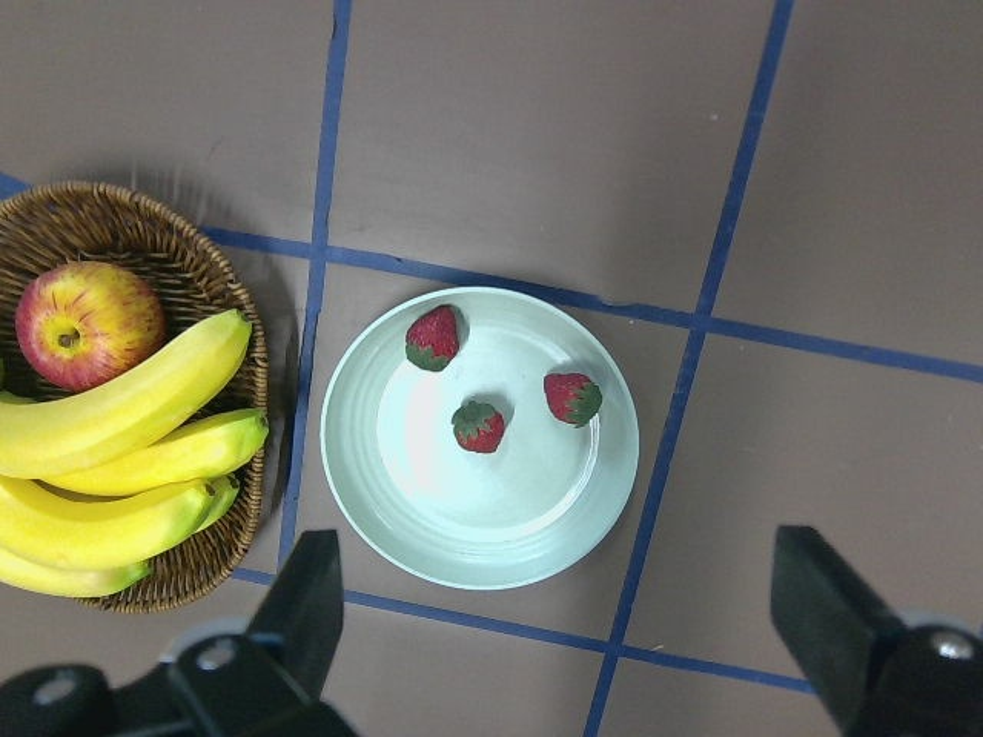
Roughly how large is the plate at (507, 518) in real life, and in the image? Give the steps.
Real size ≈ 19.4 cm
Opposite edges: (321, 438), (636, 438)
Apparent size = 636 − 321 = 315 px
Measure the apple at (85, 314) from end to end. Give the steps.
Real size ≈ 6.7 cm
Opposite edges: (61, 266), (115, 374)
Apparent size = √((115 − 61)² + (374 − 266)²) = 121 px
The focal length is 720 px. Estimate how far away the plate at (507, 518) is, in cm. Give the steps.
Depth = focal length × real size / apparent size = 720 × 19.4 / 315 = 44.3 cm
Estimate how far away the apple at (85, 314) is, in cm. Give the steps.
Depth = focal length × real size / apparent size = 720 × 6.7 / 121 = 39.9 cm
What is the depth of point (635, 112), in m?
0.408
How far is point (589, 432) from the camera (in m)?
0.450
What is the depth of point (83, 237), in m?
0.436
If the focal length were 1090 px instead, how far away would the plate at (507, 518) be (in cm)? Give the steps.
Depth = focal length × real size / apparent size = 1090 × 19.4 / 315 = 67.1 cm
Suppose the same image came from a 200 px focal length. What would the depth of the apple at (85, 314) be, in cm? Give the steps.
Depth = focal length × real size / apparent size = 200 × 6.7 / 121 = 11.1 cm
